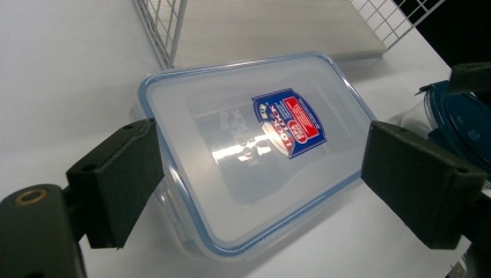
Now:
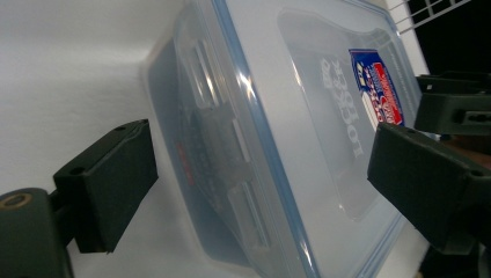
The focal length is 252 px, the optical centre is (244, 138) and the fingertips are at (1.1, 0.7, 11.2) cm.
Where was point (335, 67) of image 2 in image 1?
[234, 114]
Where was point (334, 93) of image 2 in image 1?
[231, 130]
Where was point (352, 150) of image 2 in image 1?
[248, 163]
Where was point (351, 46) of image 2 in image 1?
[256, 95]
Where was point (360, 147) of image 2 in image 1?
[256, 159]
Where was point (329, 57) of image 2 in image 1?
[229, 109]
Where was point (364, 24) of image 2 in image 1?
[280, 73]
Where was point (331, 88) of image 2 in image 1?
[228, 128]
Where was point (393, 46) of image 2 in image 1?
[322, 78]
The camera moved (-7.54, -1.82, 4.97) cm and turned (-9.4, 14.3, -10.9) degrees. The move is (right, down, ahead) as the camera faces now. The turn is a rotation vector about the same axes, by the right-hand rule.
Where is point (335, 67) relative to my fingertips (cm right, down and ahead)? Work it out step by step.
In image 1: (234, 114)
Lens distortion: small
Without the rotation = (234, 114) rotated by (9.4, -14.3, 10.9) degrees = (177, 62)
Parallax in x = 177 - 335 = -158 px
Pixels from centre = 177 - 244 = -67 px
Depth = (focal length · move right - pixels from centre · move ahead) / parallax = (252 · (-7.54) - (-67) · 4.97) / (-158) = (-1900.08 - (-332.99)) / (-158) = -1567.09 / (-158) = 9.9 cm
Right of the camera = (x - centre x) · depth / focal length = (335 - 244) · 9.9 / 252 = 3.6 cm
Down from the camera = (y - centre y) · depth / focal length = (67 - 138) · 9.9 / 252 = -2.8 cm
Offset = (right, down, depth) - fingertips = (3.6, -2.8, 9.9) - (1.1, 0.7, 11.2) = (2.5, -3.5, -1.3) cm
If I closed now, would that point be between the fingertips? no
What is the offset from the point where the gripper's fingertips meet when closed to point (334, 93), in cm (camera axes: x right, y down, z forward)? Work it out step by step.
In image 1: (231, 130)
Lens distortion: small
Without the rotation = (231, 130) rotated by (9.4, -14.3, 10.9) degrees = (171, 78)
Parallax in x = 171 - 334 = -163 px
Pixels from centre = 171 - 244 = -73 px
Depth = (focal length · move right - pixels from centre · move ahead) / parallax = (252 · (-7.54) - (-73) · 4.97) / (-163) = (-1900.08 - (-362.81)) / (-163) = -1537.27 / (-163) = 9.4 cm
Right of the camera = (x - centre x) · depth / focal length = (334 - 244) · 9.4 / 252 = 3.4 cm
Down from the camera = (y - centre y) · depth / focal length = (93 - 138) · 9.4 / 252 = -1.7 cm
Offset = (right, down, depth) - fingertips = (3.4, -1.7, 9.4) - (1.1, 0.7, 11.2) = (2.3, -2.4, -1.8) cm
If I closed now, would that point be between the fingertips? no
